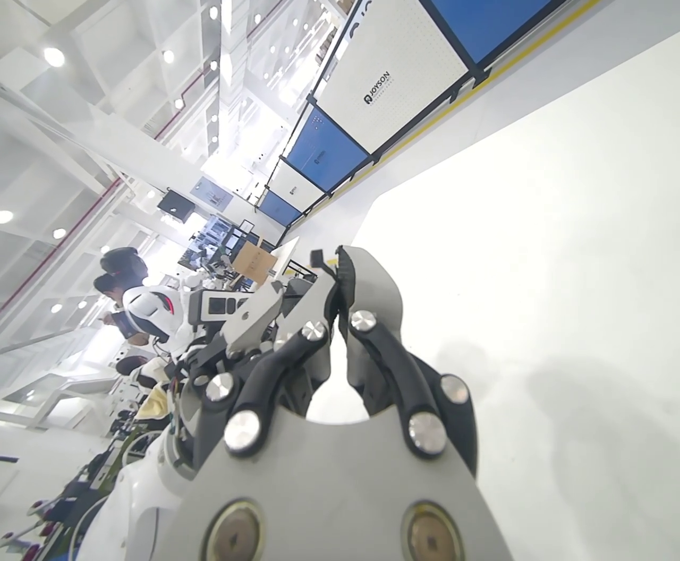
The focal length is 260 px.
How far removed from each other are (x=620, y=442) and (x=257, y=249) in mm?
1642

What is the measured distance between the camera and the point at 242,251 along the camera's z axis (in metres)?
1.546

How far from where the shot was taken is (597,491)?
14.2 centimetres

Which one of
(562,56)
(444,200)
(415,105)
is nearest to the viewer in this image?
(444,200)

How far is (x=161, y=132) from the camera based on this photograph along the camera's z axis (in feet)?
14.663

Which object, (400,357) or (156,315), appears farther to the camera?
(156,315)

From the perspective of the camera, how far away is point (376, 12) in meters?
1.840

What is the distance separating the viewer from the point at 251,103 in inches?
191.16

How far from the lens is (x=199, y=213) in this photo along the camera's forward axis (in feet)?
15.198

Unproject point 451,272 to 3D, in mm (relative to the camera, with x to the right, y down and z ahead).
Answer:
(145, 6, 325)

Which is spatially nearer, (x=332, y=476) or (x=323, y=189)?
(x=332, y=476)

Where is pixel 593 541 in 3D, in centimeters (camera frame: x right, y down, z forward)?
(14.1, 15.6, 13.3)

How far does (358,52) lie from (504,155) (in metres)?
2.487

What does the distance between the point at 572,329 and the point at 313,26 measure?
20.676 feet

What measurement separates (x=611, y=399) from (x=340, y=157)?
11.358 feet

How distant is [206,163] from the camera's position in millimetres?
4977

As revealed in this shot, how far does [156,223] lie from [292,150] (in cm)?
328.8

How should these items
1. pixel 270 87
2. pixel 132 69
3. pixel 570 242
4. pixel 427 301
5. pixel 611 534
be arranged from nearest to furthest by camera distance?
pixel 611 534 → pixel 570 242 → pixel 427 301 → pixel 132 69 → pixel 270 87

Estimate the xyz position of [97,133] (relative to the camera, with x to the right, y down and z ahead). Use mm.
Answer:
(-3809, -2073, 3606)

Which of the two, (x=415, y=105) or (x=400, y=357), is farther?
(x=415, y=105)

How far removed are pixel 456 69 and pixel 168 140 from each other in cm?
506.3

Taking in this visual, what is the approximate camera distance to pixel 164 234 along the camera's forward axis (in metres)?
4.698

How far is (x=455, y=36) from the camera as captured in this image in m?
1.775
